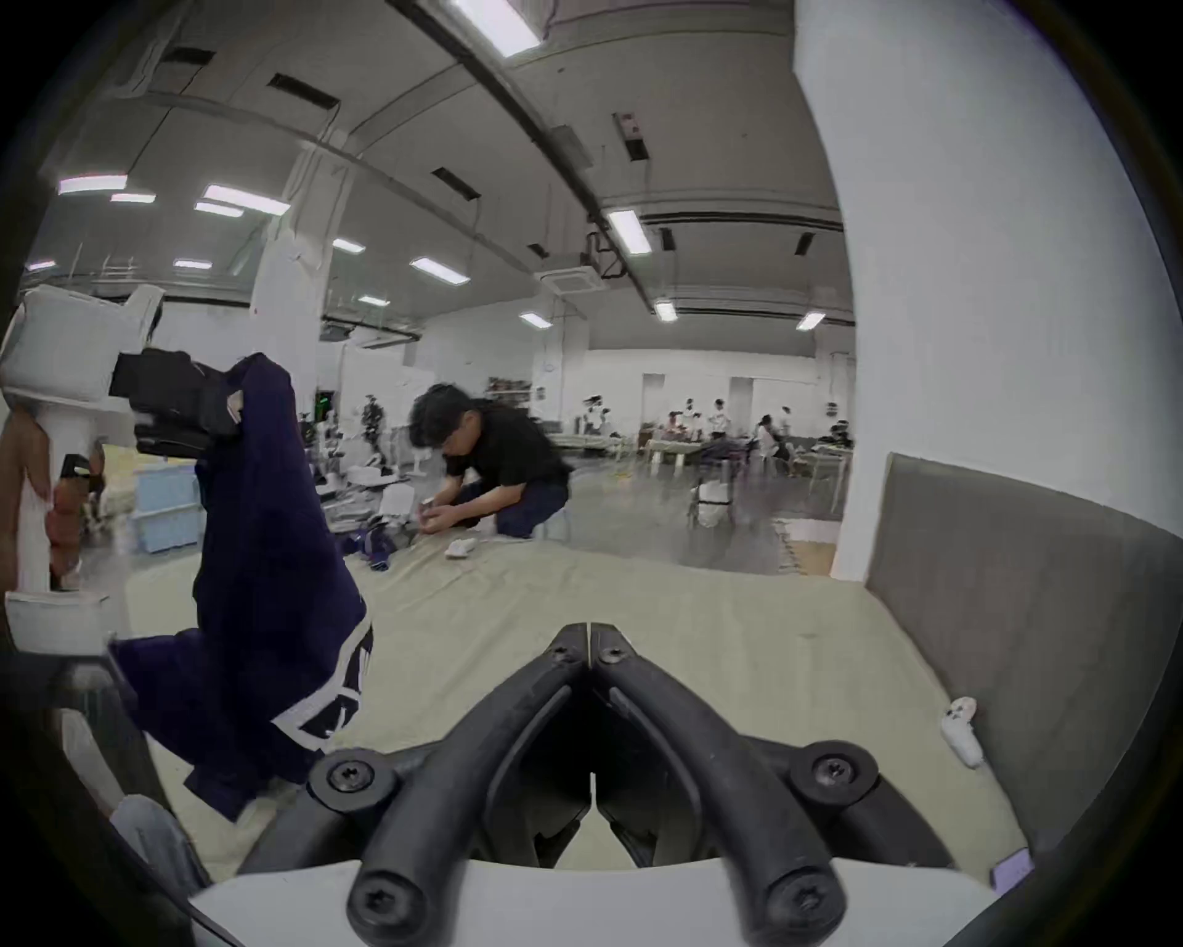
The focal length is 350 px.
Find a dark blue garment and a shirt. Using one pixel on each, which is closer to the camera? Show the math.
Dark blue garment: at (544, 498), depth ≈ 143.9 cm
Shirt: at (511, 452), depth ≈ 129.0 cm
Depths: 129.0 < 143.9
Closer: shirt
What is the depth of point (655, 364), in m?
7.994
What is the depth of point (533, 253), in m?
7.527
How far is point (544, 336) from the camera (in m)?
8.564
